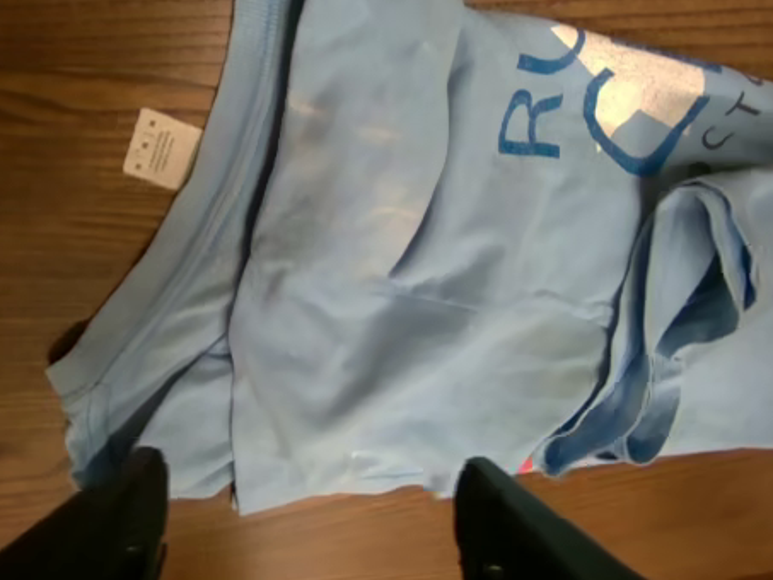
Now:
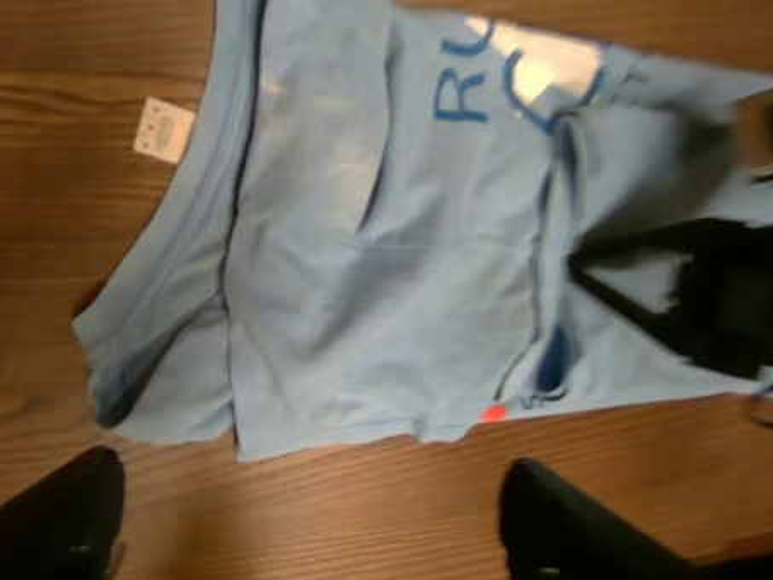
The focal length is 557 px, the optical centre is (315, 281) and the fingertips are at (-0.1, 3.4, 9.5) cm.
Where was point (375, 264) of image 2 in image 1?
[409, 317]
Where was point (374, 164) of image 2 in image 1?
[421, 206]
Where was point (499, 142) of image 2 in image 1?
[571, 181]
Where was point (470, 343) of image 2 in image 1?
[508, 406]
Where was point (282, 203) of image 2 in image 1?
[306, 251]
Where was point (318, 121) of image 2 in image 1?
[358, 156]
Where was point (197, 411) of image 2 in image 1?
[191, 472]
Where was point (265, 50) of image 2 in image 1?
[297, 59]
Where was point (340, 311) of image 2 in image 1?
[363, 370]
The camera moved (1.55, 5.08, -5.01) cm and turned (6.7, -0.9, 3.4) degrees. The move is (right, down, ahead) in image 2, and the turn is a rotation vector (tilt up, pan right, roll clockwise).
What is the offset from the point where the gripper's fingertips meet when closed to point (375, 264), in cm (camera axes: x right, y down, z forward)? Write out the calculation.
In image 1: (409, 317)
Lens distortion: small
Without the rotation = (409, 317) rotated by (-6.7, 0.9, -3.4) degrees = (423, 377)
Disparity in y = 377 − 264 = 113 px
Pixels from centre = 377 − 281 = 96 px
Depth = (focal length × move down − pixels from centre × move ahead) ÷ disparity = (557 × 5.08 − 96 × (-5.01)) ÷ 113 = (2829.56 − (-480.96)) ÷ 113 = 3310.52 ÷ 113 = 29.3 cm
Right of the camera = (x − centre x) × depth ÷ focal length = (375 − 315) × 29.3 ÷ 557 = 3.2 cm
Down from the camera = (y − centre y) × depth ÷ focal length = (264 − 281) × 29.3 ÷ 557 = -0.9 cm
From the fingertips = (right, down, depth) − fingertips = (3.2, -0.9, 29.3) − (-0.1, 3.4, 9.5) = (3.3, -4.3, 19.8) cm
If I closed now, would that point be between the fingertips? no
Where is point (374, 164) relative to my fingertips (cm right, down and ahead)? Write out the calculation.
In image 1: (421, 206)
Lens distortion: small
Without the rotation = (421, 206) rotated by (-6.7, 0.9, -3.4) degrees = (426, 265)
Disparity in y = 265 − 164 = 101 px
Pixels from centre = 265 − 281 = -16 px
Depth = (focal length × move down − pixels from centre × move ahead) ÷ disparity = (557 × 5.08 − (-16) × (-5.01)) ÷ 101 = (2829.56 − 80.16) ÷ 101 = 2749.4 ÷ 101 = 27.2 cm
Right of the camera = (x − centre x) × depth ÷ focal length = (374 − 315) × 27.2 ÷ 557 = 2.9 cm
Down from the camera = (y − centre y) × depth ÷ focal length = (164 − 281) × 27.2 ÷ 557 = -5.7 cm
From the fingertips = (right, down, depth) − fingertips = (2.9, -5.7, 27.2) − (-0.1, 3.4, 9.5) = (3.0, -9.1, 17.7) cm
If I closed now, would that point be between the fingertips? no
